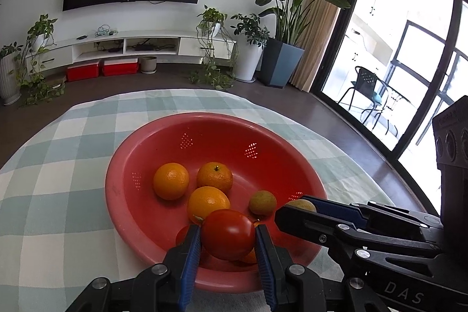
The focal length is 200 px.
What is the direct line distance between the large red tomato at [228, 234] and the white TV shelf at [129, 46]? (in m) Format: JSON
=> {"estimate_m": 2.09}
What's the depth to the white TV shelf at [129, 46]? (in m) Format: JSON
=> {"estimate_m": 1.46}
I'd like to know the distance between the red perforated bowl at [125, 199] and the small green-brown fruit at [262, 203]. (in m) Format: JSON
=> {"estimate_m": 0.13}
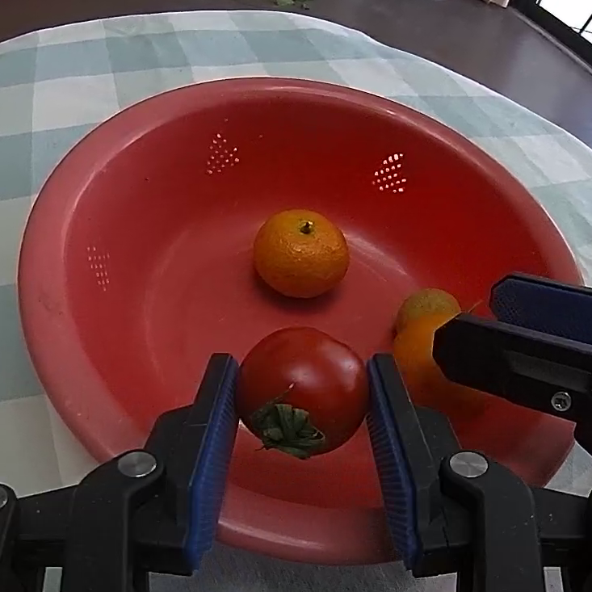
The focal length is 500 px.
What is the direct line distance between the red tomato at [303, 390] and the small greenish-brown fruit at [426, 305]? (in m) Format: JSON
=> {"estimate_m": 0.10}
What's the depth to the small greenish-brown fruit at [426, 305]? (in m) Format: JSON
=> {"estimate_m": 0.19}
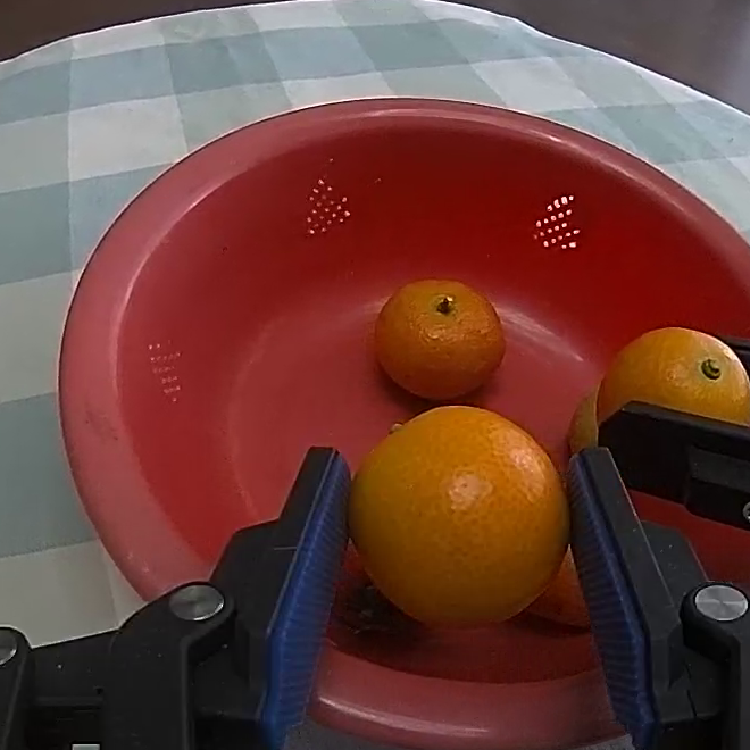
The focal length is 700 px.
What is the direct line distance between the small orange at [440, 339] and the red bowl at [207, 359]? (in m) Format: JSON
=> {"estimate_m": 0.07}
What's the depth to the red bowl at [207, 359]? (in m) Format: JSON
=> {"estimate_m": 0.19}
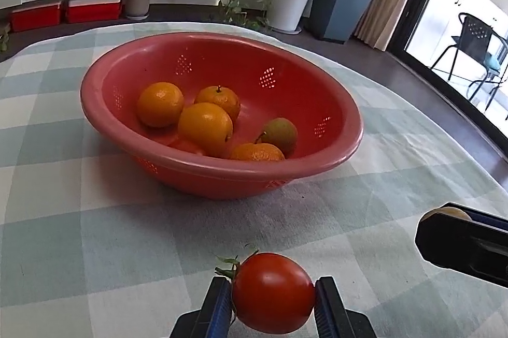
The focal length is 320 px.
What is the direct line distance between the red tomato at [273, 292] and the small greenish fruit at [280, 134]? (in m) Format: JSON
=> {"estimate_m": 0.15}
What's the depth to the small greenish fruit at [280, 134]? (in m) Format: JSON
=> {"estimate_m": 0.24}
